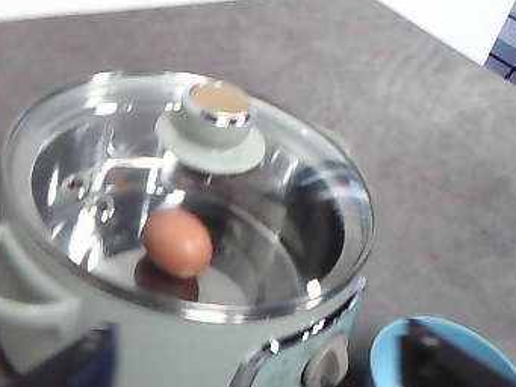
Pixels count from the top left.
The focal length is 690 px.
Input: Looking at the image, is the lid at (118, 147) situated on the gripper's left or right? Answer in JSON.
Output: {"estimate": "left"}
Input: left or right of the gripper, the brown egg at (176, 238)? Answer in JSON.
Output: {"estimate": "left"}
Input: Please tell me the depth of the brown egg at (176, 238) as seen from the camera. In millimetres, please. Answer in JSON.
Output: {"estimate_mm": 484}
